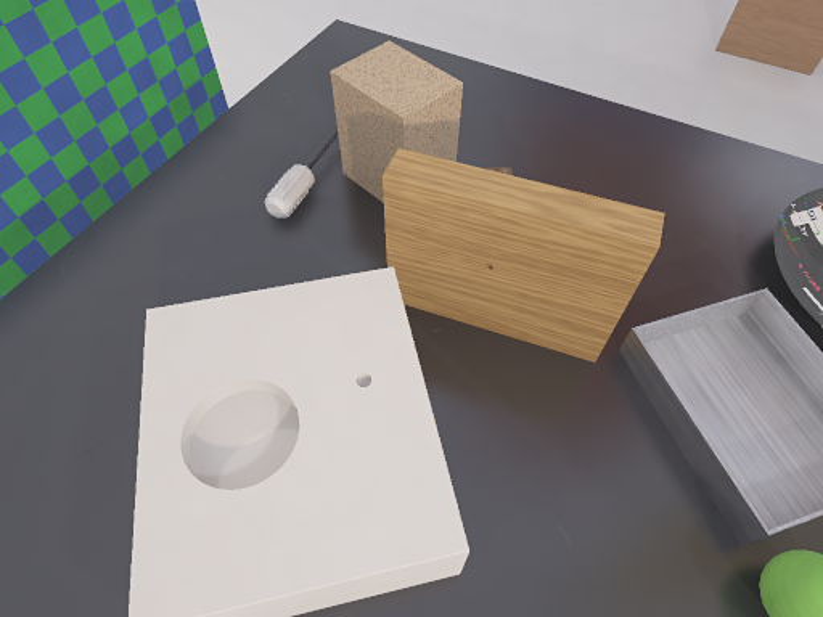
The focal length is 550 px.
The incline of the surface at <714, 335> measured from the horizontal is 0 degrees.
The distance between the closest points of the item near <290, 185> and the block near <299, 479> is 102mm.
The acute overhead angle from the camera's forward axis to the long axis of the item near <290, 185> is 24 degrees.
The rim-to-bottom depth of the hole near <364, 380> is 4mm.
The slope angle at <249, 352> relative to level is 0 degrees.
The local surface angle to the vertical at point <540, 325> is 0 degrees.
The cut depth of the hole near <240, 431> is 12mm.
